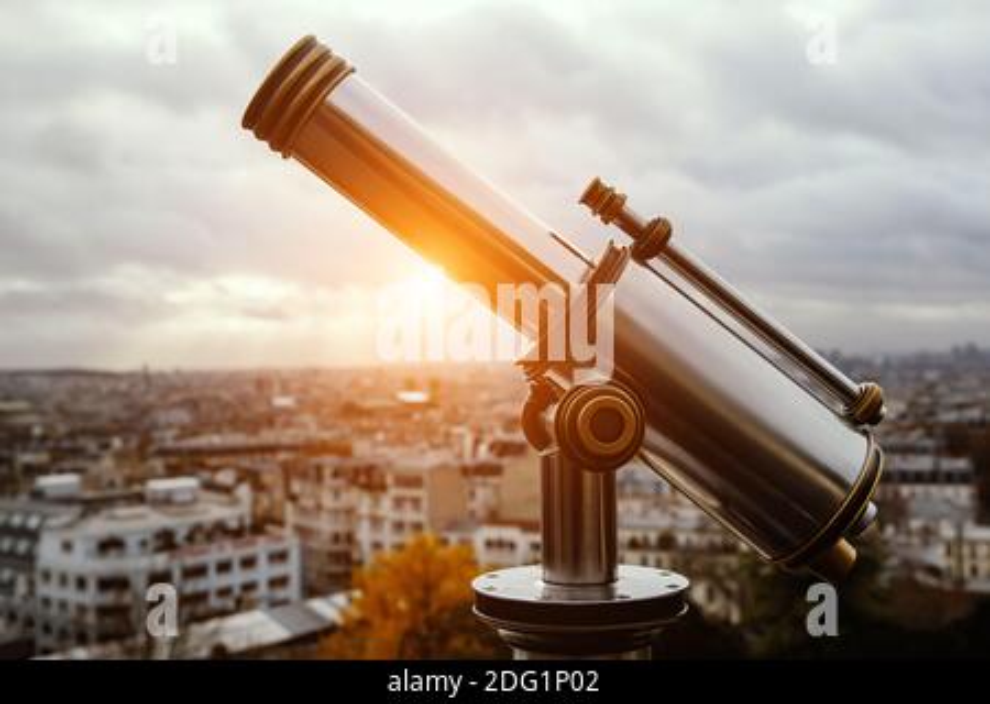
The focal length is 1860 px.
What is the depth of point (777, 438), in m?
2.091
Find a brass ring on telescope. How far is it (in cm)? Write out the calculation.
Pixel: (839, 524)
Edge pixels: (810, 566), (883, 454)
Span in pixels = √((883 − 810)² + (566 − 454)²) = 134 px
Actual span ≈ 15.3 cm
Depth = focal length × actual span ÷ span in pixels = 1860 × 15.3 ÷ 134 = 212.4 cm
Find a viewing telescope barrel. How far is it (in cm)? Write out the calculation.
Pixel: (654, 320)
Edge pixels: (271, 73), (865, 522)
Span in pixels = √((865 − 271)² + (522 − 73)²) = 745 px
Actual span ≈ 82.9 cm
Depth = focal length × actual span ÷ span in pixels = 1860 × 82.9 ÷ 745 = 207.0 cm
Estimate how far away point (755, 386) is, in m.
2.096
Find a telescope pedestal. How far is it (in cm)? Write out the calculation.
Pixel: (579, 542)
Edge pixels: (577, 656), (581, 388)
Span in pixels = √((581 − 577)² + (656 − 388)²) = 268 px
Actual span ≈ 28.3 cm
Depth = focal length × actual span ÷ span in pixels = 1860 × 28.3 ÷ 268 = 196.4 cm
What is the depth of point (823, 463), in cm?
211.2
